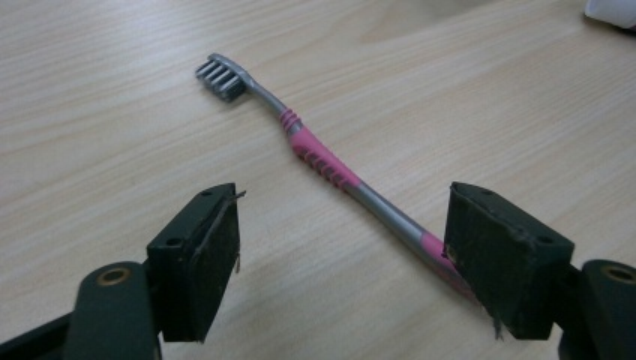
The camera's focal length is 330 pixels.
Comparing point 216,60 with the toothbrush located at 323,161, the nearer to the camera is the toothbrush located at 323,161.
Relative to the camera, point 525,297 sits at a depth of 6.7 cm.
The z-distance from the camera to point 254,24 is 19.2 cm.
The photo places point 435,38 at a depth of 19.2 cm.
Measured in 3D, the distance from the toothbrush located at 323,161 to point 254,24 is 10.6 cm.
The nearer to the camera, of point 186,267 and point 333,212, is point 186,267.
